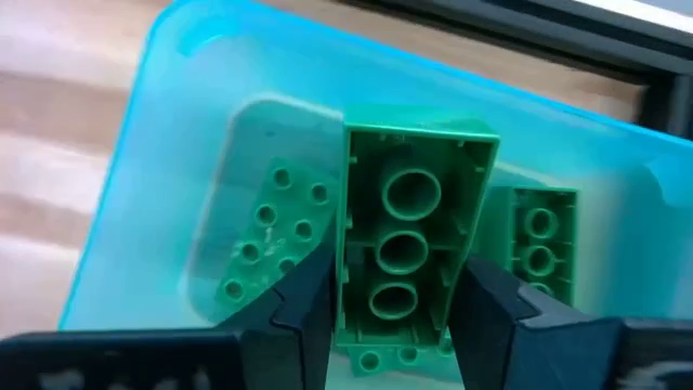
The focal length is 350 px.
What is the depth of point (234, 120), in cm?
16.5
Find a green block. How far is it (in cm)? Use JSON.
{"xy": [419, 157], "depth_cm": 8.0}
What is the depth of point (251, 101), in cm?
16.5
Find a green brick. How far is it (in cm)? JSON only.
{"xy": [527, 226], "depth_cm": 15.5}
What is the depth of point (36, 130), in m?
0.157
